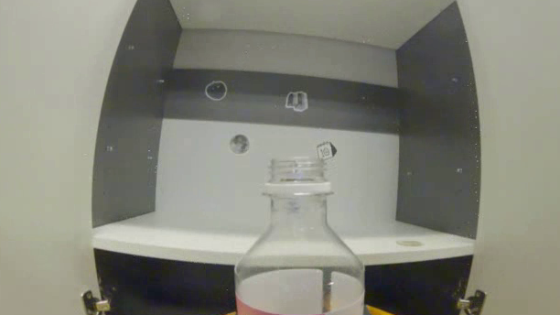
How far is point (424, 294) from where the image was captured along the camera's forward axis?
395 mm

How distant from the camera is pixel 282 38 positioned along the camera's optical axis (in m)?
0.602

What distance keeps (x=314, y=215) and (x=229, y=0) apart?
0.527 metres

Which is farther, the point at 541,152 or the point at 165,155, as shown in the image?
the point at 165,155

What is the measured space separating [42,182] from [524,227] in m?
0.480

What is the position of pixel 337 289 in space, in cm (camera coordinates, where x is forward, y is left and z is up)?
(10.7, -2.3, -6.1)

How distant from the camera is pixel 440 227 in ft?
1.375

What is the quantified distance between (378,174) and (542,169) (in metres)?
0.383

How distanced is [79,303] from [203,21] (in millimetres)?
611

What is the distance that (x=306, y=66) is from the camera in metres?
0.600

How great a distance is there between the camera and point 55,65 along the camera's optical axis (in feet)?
0.629

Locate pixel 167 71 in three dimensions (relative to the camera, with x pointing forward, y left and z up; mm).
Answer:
(545, 230, 198)

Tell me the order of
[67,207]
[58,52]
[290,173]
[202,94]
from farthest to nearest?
[202,94], [67,207], [58,52], [290,173]

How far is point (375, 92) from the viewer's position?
0.611 meters

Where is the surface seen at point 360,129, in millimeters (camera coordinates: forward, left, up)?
(598, -170, 68)

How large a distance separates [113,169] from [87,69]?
0.527 ft

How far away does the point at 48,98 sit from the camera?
0.628ft

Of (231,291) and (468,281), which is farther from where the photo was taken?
(231,291)

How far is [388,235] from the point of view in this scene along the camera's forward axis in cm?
40.3

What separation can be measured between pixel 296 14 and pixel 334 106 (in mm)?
233

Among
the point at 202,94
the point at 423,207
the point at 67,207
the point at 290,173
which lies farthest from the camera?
the point at 202,94

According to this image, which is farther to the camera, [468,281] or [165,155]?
[165,155]

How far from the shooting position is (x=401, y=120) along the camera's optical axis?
59.3 centimetres
